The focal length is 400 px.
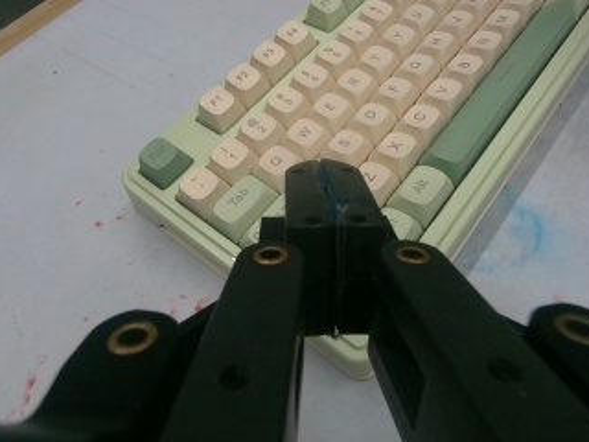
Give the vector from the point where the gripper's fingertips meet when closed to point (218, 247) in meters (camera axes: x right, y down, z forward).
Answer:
(-0.037, 0.015, 0.055)

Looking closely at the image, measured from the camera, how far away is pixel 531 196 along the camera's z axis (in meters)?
0.173

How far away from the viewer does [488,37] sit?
0.616ft

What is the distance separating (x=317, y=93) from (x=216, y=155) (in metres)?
0.057

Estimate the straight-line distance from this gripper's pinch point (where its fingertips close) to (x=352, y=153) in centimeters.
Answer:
6.6

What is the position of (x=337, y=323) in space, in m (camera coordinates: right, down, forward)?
(0.010, 0.024, 0.093)

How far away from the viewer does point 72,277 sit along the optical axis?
7.88 inches

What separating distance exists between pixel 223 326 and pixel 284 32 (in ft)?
0.607

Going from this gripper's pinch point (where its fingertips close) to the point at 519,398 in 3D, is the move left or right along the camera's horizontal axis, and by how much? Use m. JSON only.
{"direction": "right", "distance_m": 0.022}

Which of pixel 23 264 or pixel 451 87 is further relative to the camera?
pixel 23 264

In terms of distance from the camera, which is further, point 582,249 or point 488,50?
point 488,50

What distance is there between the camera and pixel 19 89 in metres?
0.306

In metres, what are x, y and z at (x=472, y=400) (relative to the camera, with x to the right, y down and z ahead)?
(0.022, 0.022, 0.049)

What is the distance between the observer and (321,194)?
4.05 inches

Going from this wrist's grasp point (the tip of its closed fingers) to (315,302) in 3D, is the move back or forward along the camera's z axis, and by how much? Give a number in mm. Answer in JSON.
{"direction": "back", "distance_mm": 17}

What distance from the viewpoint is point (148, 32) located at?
0.312 metres

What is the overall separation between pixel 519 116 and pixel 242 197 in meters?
0.124

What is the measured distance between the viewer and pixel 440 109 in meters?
0.173

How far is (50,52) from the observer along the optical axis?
32.6 centimetres

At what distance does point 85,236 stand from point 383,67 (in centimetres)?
17.6

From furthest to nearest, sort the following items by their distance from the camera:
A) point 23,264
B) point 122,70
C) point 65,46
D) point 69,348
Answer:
point 65,46 → point 122,70 → point 23,264 → point 69,348

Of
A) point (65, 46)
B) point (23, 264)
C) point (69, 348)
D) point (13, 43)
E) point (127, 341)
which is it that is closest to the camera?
point (127, 341)

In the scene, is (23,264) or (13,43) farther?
(13,43)

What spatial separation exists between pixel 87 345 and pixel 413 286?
2.13 inches

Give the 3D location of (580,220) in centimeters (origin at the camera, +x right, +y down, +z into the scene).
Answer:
(11.9, 0.0, 16.3)

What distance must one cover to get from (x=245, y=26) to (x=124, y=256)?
0.188m

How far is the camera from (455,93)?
17.3 cm
